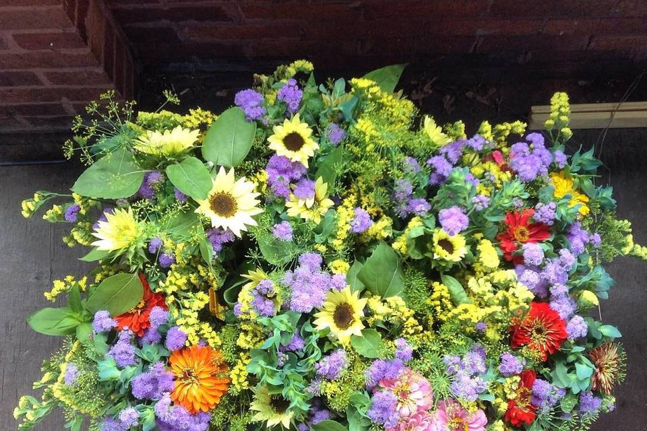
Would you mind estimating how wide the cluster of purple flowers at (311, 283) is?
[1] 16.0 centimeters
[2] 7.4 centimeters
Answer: 2
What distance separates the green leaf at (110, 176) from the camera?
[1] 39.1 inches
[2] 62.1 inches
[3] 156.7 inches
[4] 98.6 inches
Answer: 1
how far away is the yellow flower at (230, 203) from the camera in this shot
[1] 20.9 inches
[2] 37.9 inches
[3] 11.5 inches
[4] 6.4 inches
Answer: 2
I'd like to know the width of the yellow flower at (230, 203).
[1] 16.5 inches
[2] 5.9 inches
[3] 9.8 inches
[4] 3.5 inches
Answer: 4
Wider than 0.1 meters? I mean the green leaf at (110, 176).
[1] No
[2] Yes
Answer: 1
